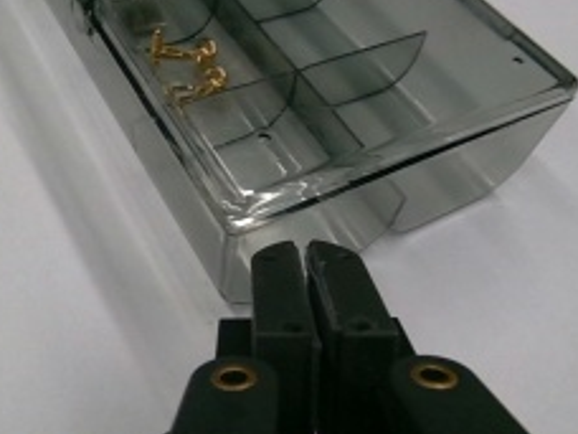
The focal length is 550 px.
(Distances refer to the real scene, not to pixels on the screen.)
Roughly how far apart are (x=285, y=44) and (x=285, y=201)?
128 mm

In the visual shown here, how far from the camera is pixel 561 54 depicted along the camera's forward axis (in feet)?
0.888

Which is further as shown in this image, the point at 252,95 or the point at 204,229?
the point at 252,95

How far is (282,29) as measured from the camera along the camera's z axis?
0.245 meters

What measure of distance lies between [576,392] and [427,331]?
0.047m

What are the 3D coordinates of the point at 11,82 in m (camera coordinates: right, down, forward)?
(-0.105, -0.051, 0.204)

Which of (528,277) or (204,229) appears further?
(528,277)

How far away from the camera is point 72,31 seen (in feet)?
0.658

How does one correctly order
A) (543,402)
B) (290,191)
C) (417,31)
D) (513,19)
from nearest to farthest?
1. (290,191)
2. (543,402)
3. (417,31)
4. (513,19)

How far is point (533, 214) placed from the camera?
0.674 feet

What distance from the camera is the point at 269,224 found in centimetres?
12.9

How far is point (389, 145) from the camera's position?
0.148 metres

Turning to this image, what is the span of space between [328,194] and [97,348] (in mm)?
77

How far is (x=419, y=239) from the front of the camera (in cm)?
19.0

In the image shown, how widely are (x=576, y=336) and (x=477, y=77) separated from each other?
94mm

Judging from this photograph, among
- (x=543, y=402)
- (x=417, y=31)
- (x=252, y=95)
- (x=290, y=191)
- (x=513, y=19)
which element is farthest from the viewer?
(x=513, y=19)

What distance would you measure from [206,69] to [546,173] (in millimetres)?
136

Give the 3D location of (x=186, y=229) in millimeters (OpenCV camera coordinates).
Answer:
(-30, 4, 157)

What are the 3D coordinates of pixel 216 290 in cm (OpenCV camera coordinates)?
(-2.2, 2.2, 16.5)

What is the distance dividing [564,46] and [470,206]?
0.407ft

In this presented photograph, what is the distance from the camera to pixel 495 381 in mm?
163

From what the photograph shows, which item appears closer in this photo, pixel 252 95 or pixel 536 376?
pixel 536 376

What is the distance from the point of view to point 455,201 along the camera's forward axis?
0.192 metres
